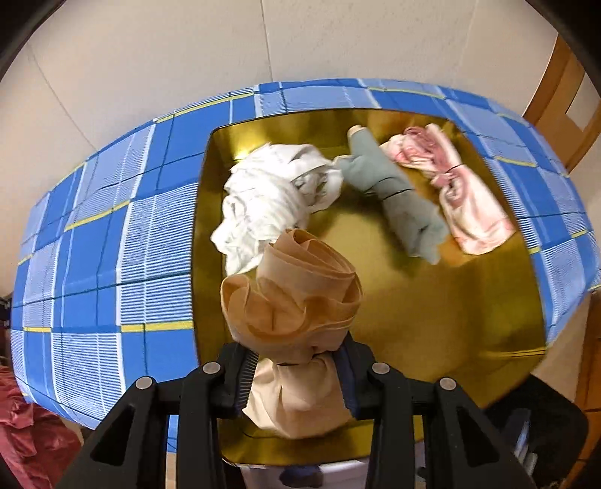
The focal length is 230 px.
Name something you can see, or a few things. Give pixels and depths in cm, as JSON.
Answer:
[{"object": "grey-green roll", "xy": [398, 196], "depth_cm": 17.4}, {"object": "pink roll", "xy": [462, 188], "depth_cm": 16.6}, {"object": "rolled-up beige cloth", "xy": [297, 297], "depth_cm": 9.1}, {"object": "blue checked tabletop", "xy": [113, 245], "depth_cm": 22.0}, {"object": "gold tray", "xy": [432, 339], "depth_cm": 16.4}]

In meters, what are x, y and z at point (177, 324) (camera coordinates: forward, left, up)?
(0.184, 0.109, -0.058)

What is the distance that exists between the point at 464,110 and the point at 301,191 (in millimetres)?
425

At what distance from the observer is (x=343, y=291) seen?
95 mm

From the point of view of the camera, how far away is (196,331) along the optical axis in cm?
12.1

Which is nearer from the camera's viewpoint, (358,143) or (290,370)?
(290,370)

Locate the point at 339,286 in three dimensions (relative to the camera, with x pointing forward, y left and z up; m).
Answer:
(0.094, -0.017, -0.011)

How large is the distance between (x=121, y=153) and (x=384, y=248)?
0.436 metres

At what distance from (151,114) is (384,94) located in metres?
0.410

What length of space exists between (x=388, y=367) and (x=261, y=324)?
0.052 metres

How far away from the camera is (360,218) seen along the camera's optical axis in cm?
20.5

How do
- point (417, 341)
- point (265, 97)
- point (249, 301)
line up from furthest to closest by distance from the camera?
point (265, 97) > point (417, 341) > point (249, 301)

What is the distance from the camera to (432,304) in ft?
0.575

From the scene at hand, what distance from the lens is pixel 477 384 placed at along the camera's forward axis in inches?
4.92

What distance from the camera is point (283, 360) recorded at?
91 mm

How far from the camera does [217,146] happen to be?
20.6cm

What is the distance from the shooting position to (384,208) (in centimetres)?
19.1
